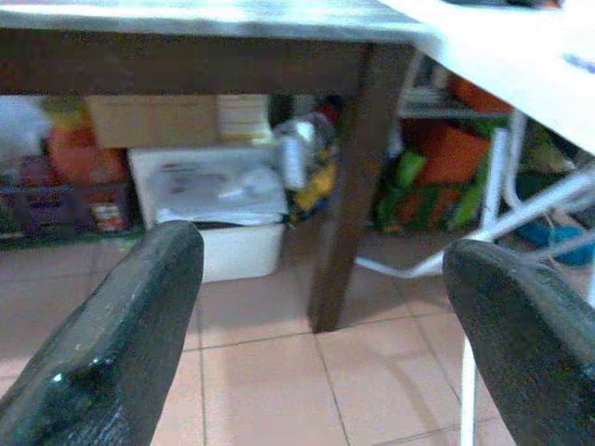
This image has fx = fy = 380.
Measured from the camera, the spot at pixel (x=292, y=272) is 109.6 centimeters away.
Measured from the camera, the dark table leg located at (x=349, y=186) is 66.3 centimeters away.
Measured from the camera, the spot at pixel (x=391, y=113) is 57.9 centimeters away.
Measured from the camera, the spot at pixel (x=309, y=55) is 49.9 centimeters away.
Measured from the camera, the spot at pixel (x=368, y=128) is 58.9 centimeters away.
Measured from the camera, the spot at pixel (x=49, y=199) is 101.9 centimeters away.
